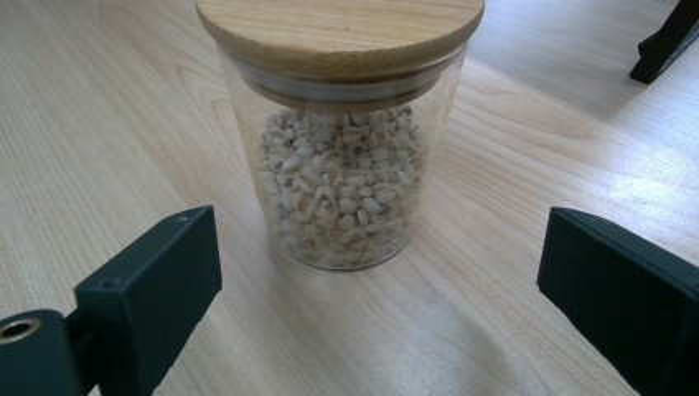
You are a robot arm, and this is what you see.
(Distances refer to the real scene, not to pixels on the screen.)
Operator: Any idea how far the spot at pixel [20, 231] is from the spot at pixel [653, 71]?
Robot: 37.2 cm
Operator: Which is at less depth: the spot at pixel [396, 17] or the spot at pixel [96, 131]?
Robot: the spot at pixel [396, 17]
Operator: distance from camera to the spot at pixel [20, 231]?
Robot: 16.0 cm
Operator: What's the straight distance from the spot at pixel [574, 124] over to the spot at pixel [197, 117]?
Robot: 23.0 cm
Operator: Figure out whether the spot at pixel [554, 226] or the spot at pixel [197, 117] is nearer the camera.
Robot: the spot at pixel [554, 226]
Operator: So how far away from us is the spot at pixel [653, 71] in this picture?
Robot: 23.7 cm
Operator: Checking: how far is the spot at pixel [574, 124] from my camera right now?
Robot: 21.6 cm
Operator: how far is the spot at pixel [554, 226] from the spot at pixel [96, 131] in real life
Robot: 24.1 cm
